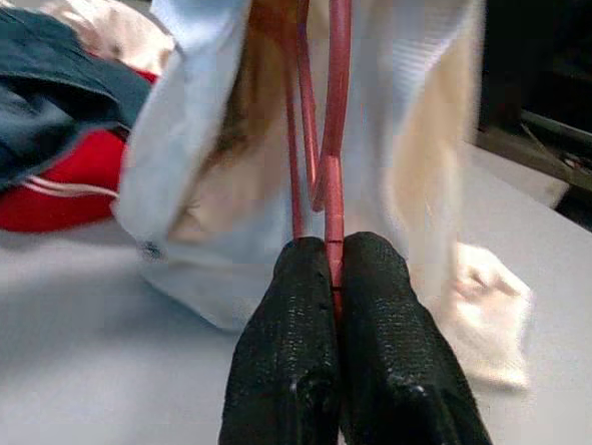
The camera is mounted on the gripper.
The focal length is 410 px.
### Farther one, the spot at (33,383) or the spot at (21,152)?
the spot at (21,152)

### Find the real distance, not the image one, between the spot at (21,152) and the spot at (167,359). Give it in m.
approx. 0.172 m

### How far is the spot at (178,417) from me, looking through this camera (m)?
approx. 0.204 m

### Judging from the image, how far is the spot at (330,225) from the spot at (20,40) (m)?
approx. 0.345 m

